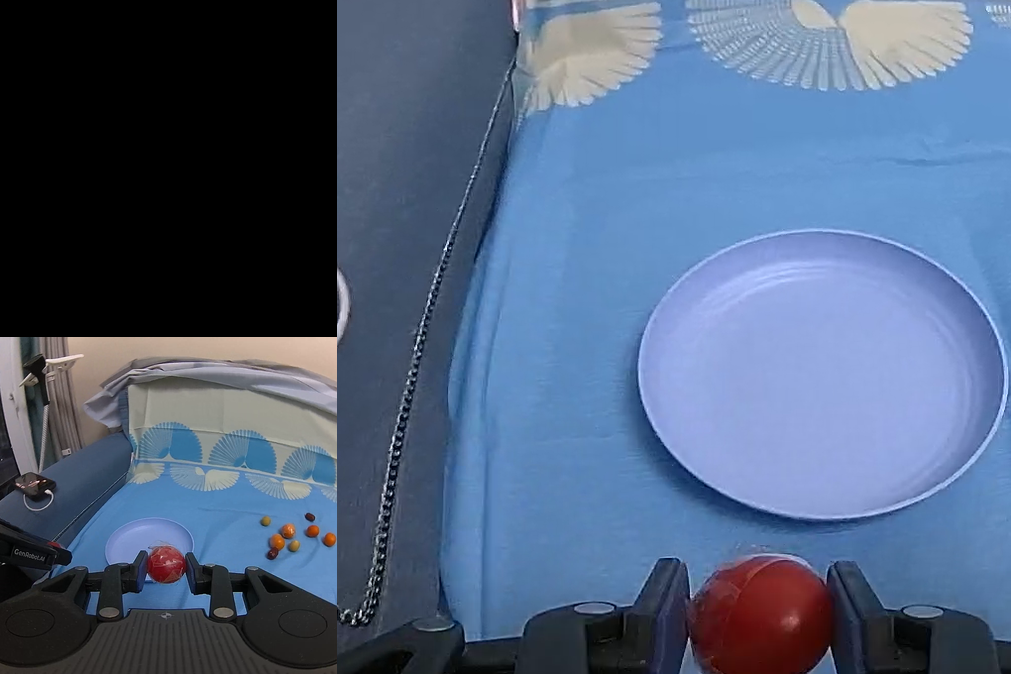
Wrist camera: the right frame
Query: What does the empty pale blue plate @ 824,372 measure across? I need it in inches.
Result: 7.9 inches
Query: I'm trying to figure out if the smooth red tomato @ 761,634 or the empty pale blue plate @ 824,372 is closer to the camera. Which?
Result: the smooth red tomato
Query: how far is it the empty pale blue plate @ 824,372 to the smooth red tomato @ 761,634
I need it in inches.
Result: 11.5 inches
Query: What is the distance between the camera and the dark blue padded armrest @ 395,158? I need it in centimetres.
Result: 38.0 centimetres
